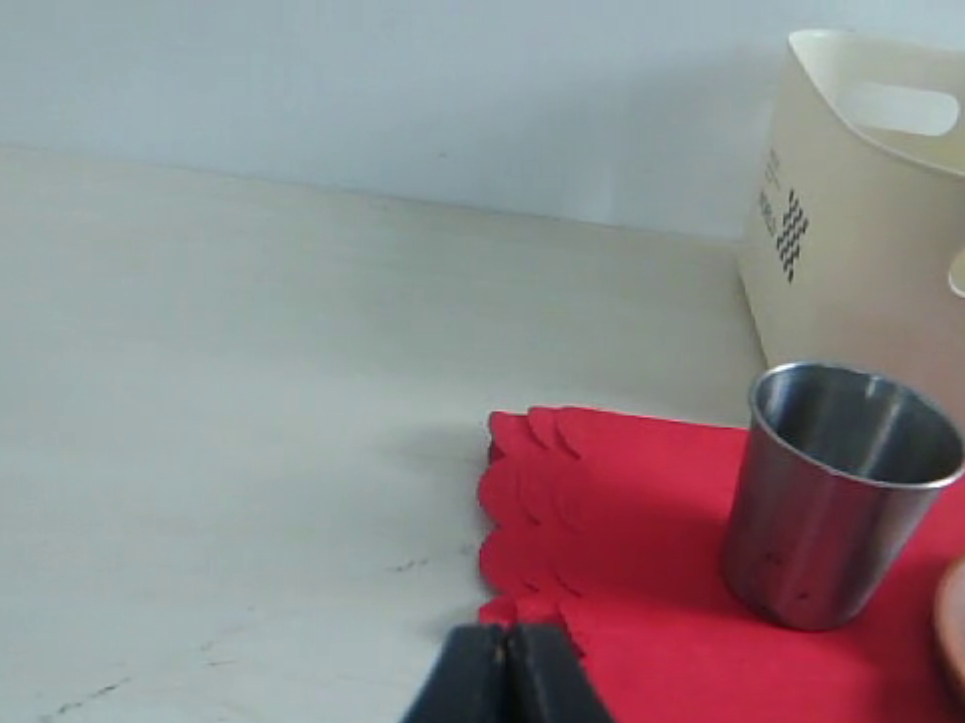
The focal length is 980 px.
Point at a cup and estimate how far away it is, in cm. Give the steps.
Location: (852, 454)
Endpoints: (736, 592), (893, 382)
Size in pixels = √((893 − 736)² + (592 − 382)²) = 262 px
Physical size ≈ 9.6 cm
Distance from the camera = focal length × physical size ÷ size in pixels = 980 × 9.6 ÷ 262 = 35.9 cm
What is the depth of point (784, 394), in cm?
36.4
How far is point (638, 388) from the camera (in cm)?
49.8
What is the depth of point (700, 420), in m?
0.481
